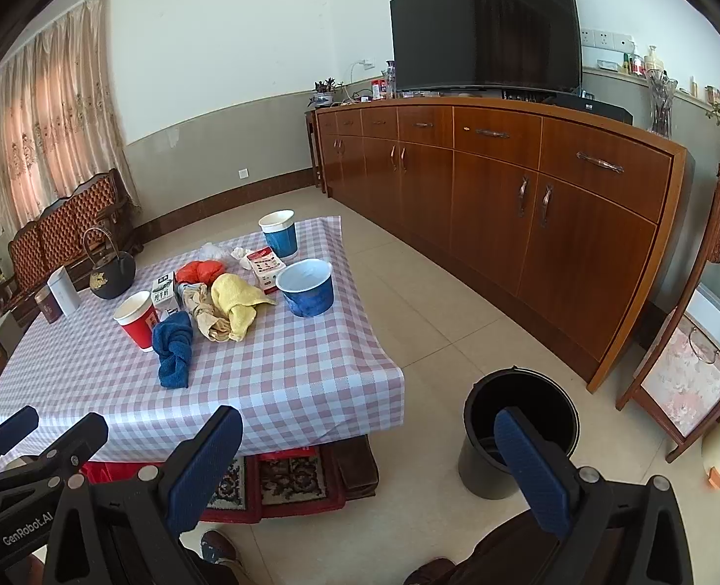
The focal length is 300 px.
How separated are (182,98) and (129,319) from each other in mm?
2653

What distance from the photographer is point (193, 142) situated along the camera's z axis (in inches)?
85.44

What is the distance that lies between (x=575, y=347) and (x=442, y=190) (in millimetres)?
784

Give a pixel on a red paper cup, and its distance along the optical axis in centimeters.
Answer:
(138, 320), 37.0 centimeters

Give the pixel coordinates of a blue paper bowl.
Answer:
[307,287]

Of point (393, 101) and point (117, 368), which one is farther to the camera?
point (393, 101)

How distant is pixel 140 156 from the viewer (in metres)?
1.98

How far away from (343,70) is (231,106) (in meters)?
1.04

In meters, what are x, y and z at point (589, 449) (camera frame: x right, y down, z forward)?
(0.631, 0.413, 0.563)

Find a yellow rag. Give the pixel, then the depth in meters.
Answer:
(235, 299), 0.417 meters

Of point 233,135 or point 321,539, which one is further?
point 233,135

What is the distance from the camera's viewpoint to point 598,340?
669 mm

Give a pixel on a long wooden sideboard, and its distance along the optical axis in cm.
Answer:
(512, 198), 84.1 cm

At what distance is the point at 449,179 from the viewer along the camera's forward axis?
3.573ft

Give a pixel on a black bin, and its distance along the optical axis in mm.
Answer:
(545,412), 534 mm

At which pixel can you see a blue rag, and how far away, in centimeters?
[171, 348], 35.0 centimeters

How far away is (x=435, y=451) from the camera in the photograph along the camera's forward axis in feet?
2.19

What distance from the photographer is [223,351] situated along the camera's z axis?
38.5 centimetres

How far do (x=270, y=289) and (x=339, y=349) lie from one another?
18.8 cm

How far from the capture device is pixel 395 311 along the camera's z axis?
1.14m

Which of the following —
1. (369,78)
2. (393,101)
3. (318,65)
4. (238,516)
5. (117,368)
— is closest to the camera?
(117,368)

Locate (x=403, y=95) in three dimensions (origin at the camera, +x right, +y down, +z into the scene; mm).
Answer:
(219, -1058, 1355)

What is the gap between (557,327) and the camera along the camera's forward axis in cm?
81.7
